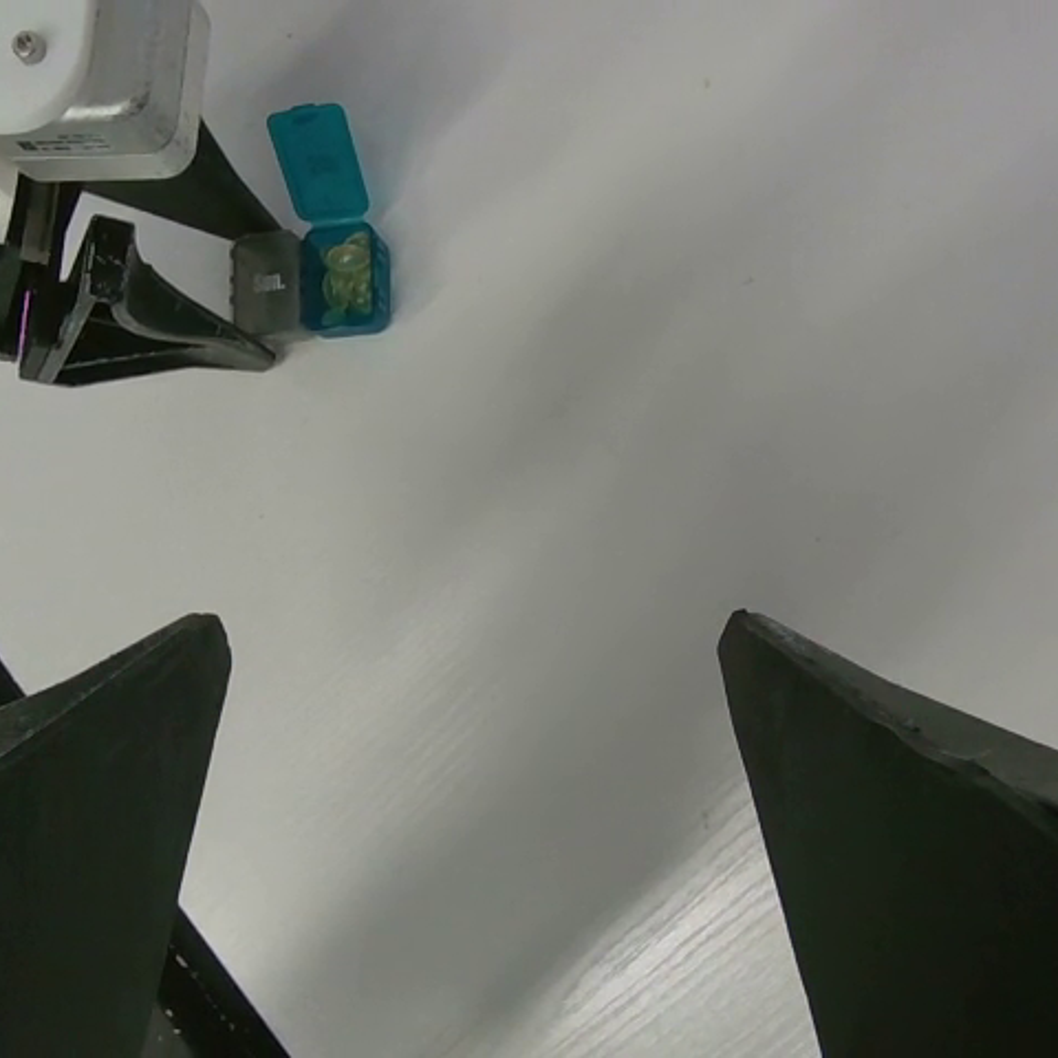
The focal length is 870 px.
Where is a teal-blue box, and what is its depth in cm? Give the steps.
Position in the image: (344, 281)
Edge pixels: (313, 104), (354, 334)
Size in the image = √((354 - 313)² + (334 - 104)²) = 234 px
Physical size ≈ 7.7 cm
Distance = focal length × physical size / size in the image = 870 × 7.7 / 234 = 28.6 cm
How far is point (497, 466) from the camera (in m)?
0.314
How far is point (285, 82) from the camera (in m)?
0.346
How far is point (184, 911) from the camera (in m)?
0.336
